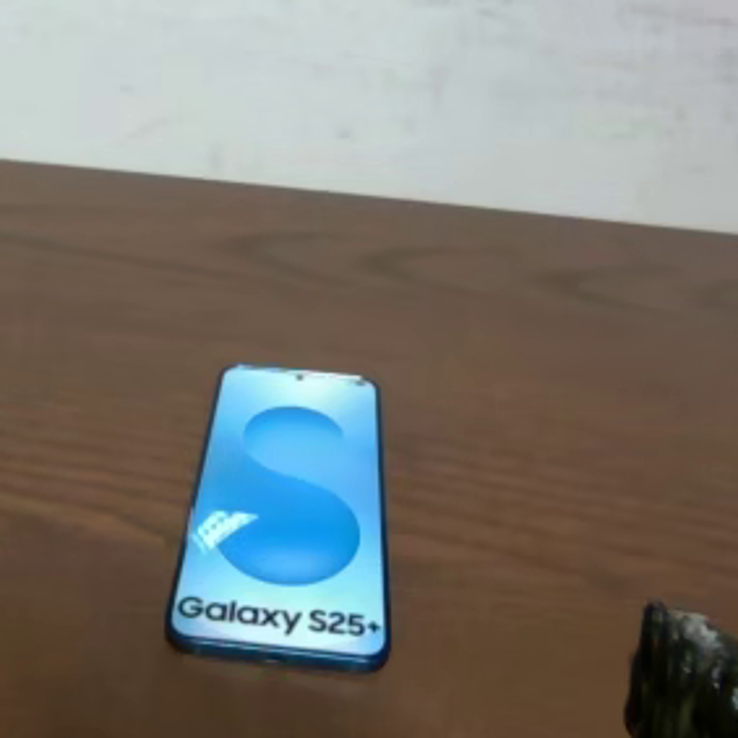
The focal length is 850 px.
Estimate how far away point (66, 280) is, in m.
0.479
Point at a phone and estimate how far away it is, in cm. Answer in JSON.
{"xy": [282, 567], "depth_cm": 30.4}
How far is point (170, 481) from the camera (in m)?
0.349
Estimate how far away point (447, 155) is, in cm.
57.8
